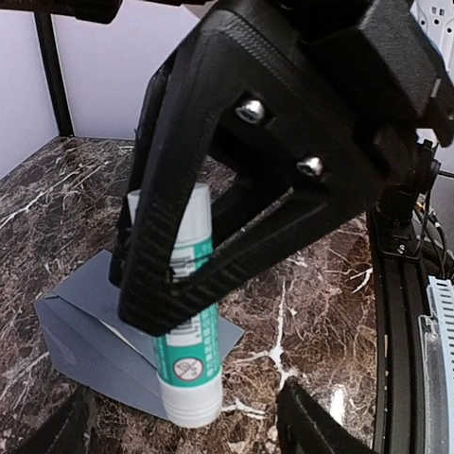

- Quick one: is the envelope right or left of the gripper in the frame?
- Left.
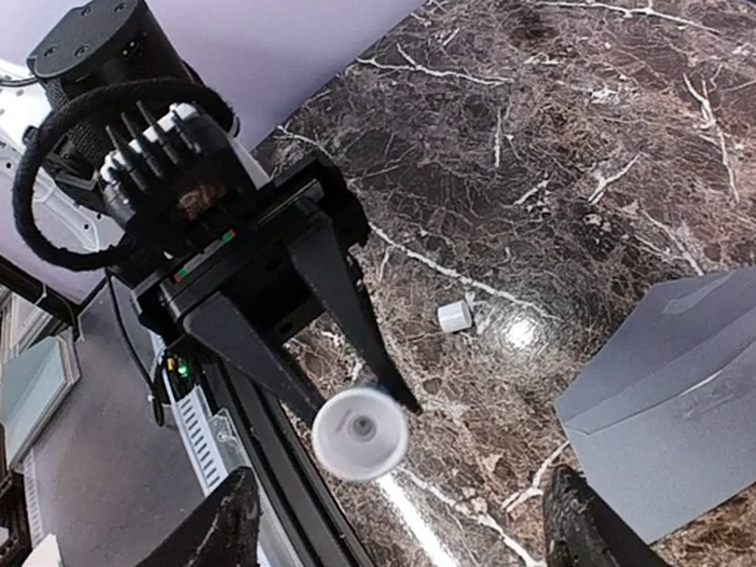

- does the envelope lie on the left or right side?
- Right.
